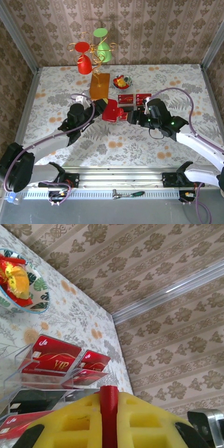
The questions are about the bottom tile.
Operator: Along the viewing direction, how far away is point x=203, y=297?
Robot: Approximately 75.7 cm.
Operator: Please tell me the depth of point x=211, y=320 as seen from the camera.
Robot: Estimated at 71.6 cm.
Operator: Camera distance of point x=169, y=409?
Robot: It's about 69.2 cm away.
